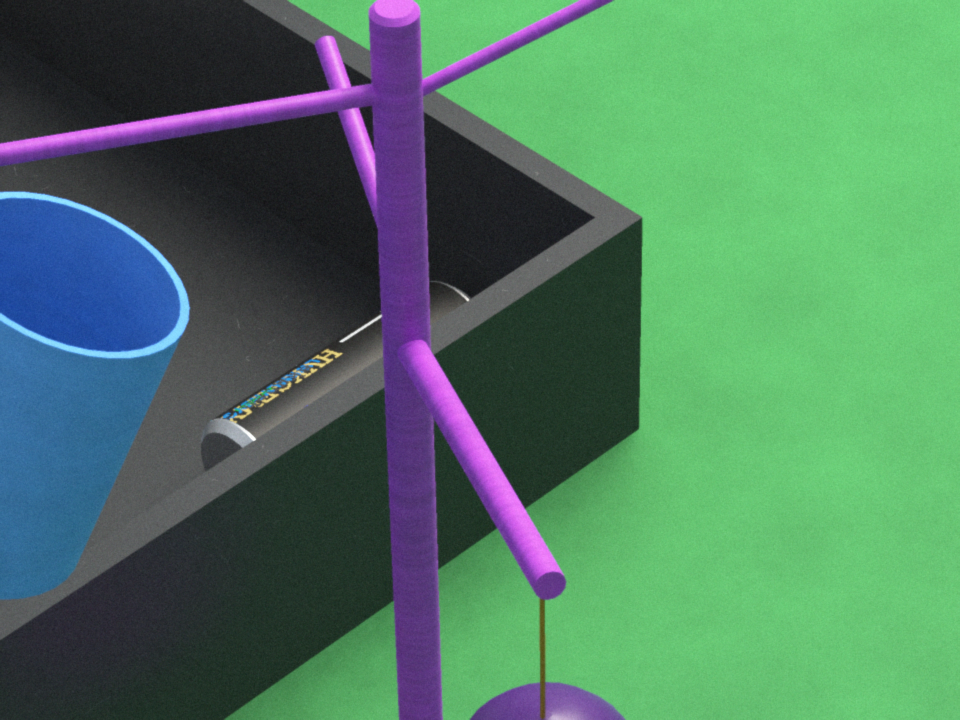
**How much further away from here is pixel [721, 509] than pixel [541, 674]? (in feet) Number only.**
1.4

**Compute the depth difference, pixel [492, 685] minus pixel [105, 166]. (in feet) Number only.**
-0.8

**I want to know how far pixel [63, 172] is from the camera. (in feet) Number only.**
5.9

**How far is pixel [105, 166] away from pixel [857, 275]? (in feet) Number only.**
1.2

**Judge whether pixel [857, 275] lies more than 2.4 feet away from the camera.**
yes

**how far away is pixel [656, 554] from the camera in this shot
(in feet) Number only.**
5.3

